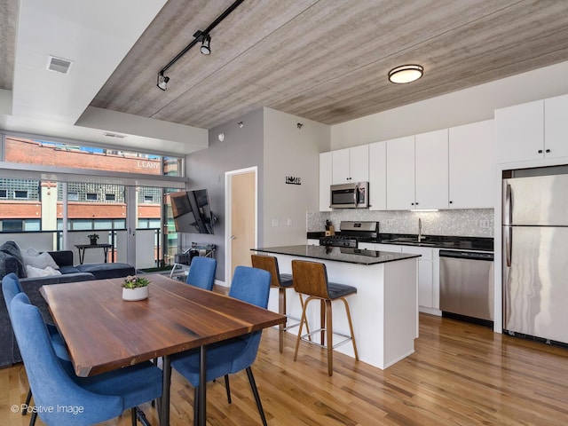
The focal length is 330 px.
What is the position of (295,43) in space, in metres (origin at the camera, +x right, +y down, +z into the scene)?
(0.11, -1.71, 3.34)

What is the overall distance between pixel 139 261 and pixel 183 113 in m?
3.27

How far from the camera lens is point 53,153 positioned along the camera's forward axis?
5.83 metres

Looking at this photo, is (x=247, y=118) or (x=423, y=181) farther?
(x=247, y=118)

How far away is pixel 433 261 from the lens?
426cm

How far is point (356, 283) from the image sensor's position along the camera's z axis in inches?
120

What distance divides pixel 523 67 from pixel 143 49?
4269mm

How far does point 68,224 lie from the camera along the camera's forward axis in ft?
19.9

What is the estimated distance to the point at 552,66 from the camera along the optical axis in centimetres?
382

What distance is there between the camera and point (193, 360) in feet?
6.07

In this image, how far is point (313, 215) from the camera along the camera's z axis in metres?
5.93

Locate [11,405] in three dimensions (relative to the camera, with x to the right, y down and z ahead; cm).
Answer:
(-185, 130, 225)

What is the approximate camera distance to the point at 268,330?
12.6ft

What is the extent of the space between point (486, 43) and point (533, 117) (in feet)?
3.06

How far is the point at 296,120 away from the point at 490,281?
3.71m

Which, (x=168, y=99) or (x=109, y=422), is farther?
(x=168, y=99)

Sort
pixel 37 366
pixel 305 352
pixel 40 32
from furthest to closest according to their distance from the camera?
pixel 305 352, pixel 40 32, pixel 37 366

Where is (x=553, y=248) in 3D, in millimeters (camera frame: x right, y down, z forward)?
(2679, 357, 3303)

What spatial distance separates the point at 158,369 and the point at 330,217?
4724mm

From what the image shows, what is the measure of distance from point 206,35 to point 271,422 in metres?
3.20

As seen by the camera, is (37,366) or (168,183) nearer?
(37,366)

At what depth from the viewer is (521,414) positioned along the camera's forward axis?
2.16m

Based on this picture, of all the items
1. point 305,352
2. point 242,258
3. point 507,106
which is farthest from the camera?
point 242,258
